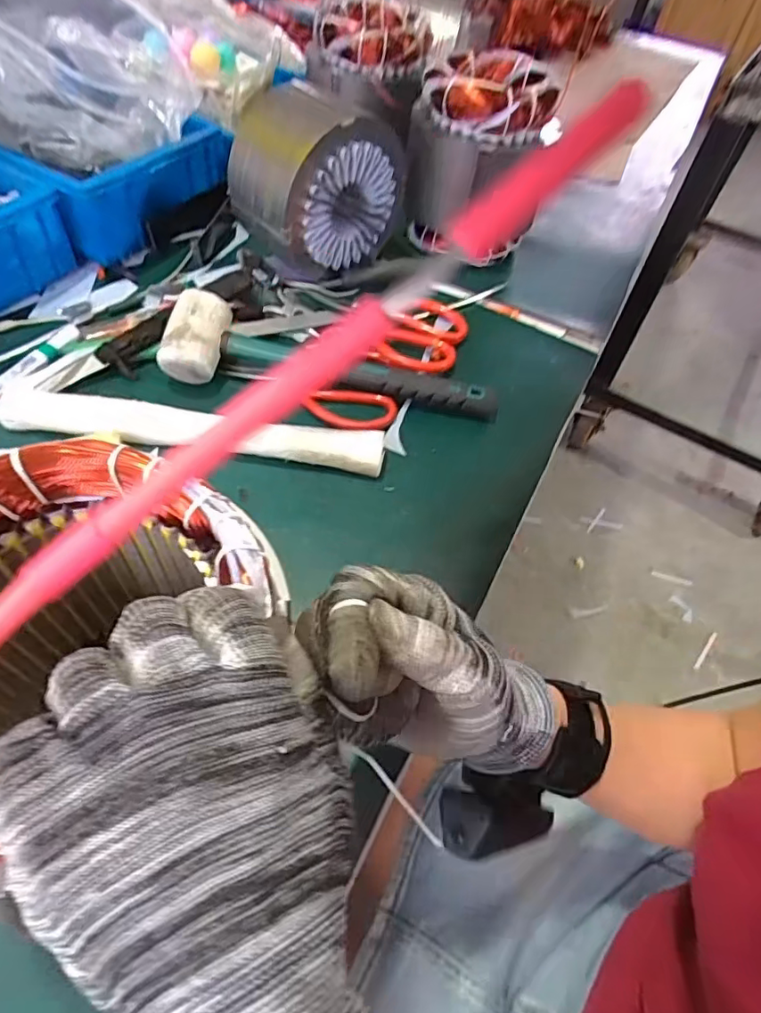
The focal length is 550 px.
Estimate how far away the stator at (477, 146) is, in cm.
58.8
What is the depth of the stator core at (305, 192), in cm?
54.5
